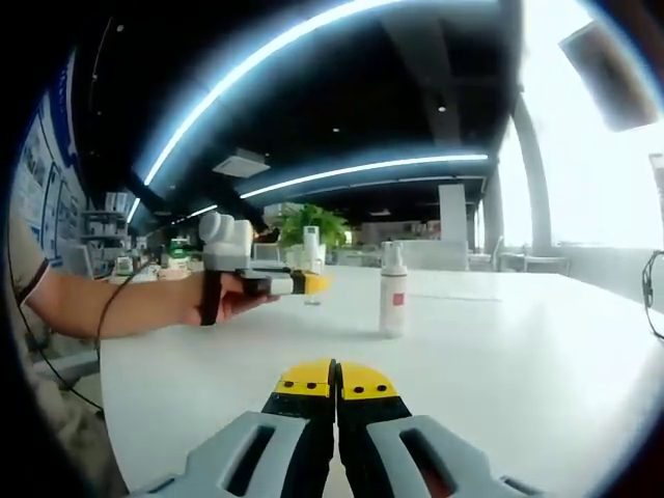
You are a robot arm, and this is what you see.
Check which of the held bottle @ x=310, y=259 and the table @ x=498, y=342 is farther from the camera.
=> held bottle
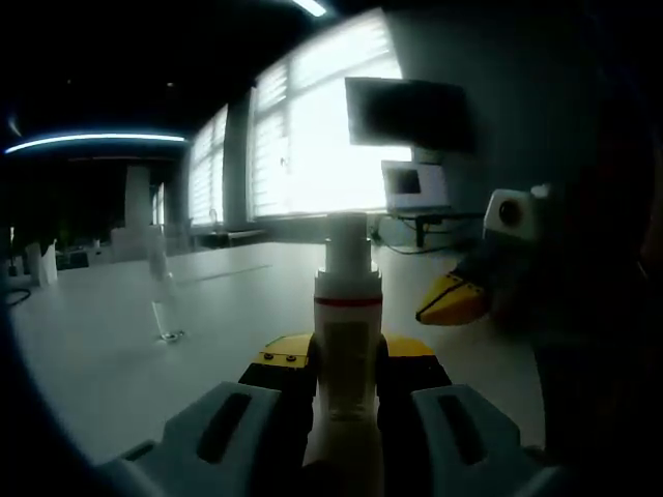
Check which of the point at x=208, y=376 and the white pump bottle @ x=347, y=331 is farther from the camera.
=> point at x=208, y=376
